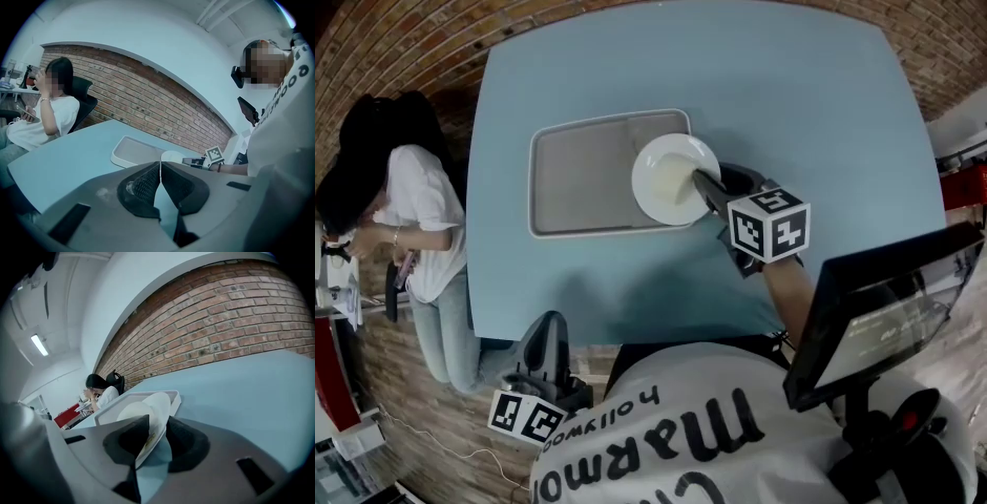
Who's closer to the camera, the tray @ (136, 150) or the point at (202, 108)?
the tray @ (136, 150)
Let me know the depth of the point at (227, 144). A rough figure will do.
about 132 cm
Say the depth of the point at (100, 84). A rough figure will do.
about 62 cm
